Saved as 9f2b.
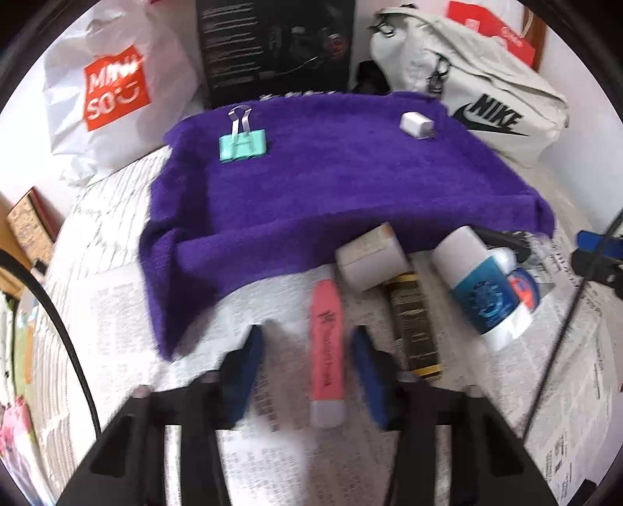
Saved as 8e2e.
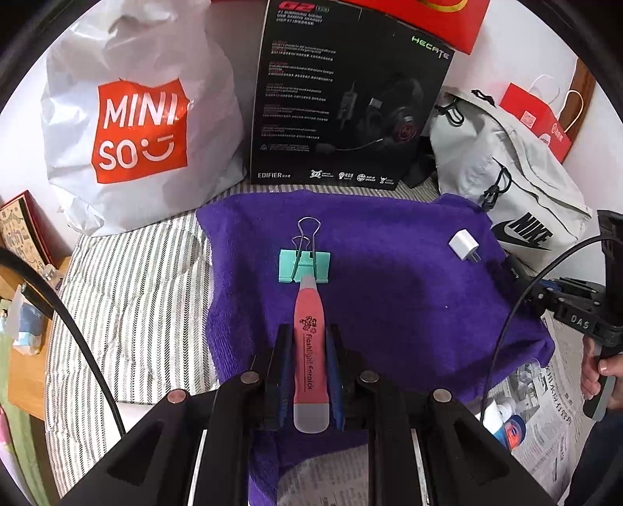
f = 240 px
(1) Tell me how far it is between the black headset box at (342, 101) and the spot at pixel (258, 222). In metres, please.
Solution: I'd say 0.16 m.
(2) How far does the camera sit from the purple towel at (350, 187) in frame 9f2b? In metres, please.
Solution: Roughly 0.18 m from the viewpoint.
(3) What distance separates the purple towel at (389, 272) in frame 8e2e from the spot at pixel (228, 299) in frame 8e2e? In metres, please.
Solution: They're about 0.15 m apart.
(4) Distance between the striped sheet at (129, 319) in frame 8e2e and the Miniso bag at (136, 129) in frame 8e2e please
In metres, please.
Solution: Somewhere around 0.15 m.
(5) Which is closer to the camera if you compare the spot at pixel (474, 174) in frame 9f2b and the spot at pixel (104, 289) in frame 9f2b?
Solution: The spot at pixel (104, 289) in frame 9f2b, by the look of it.
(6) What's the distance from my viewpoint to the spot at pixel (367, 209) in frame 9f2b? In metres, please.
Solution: Its depth is about 0.12 m.
